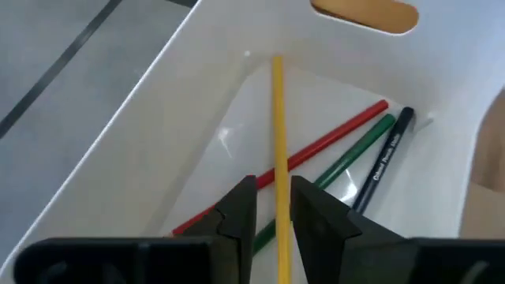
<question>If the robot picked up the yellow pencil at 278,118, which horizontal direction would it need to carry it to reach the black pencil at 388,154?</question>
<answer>Right</answer>
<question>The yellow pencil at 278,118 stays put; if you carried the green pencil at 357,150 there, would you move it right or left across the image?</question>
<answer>Left</answer>
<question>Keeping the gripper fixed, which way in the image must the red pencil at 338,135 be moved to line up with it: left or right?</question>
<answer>Left</answer>
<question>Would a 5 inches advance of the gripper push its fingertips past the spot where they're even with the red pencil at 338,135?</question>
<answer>Yes</answer>
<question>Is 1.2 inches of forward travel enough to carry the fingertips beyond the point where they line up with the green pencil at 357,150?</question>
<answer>No</answer>
